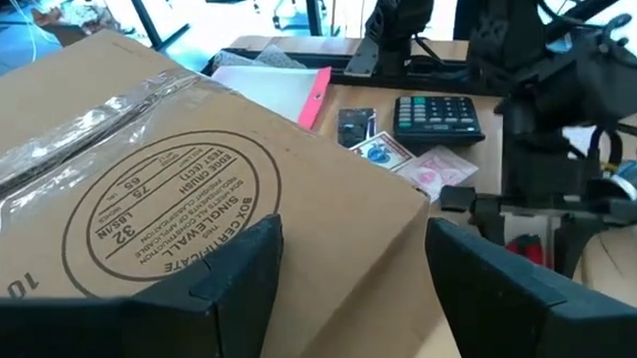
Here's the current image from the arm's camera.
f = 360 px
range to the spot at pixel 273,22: 2.82 meters.
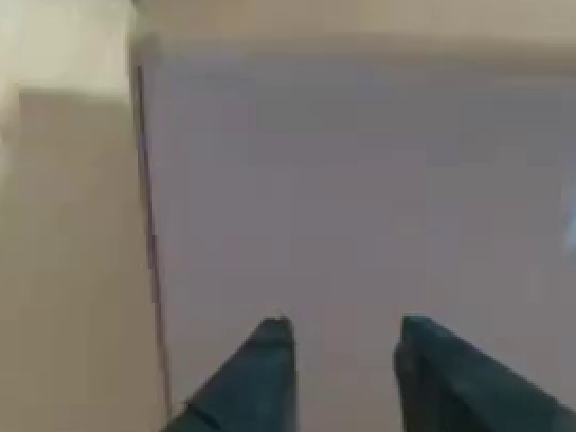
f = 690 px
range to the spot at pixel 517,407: 0.07 meters.
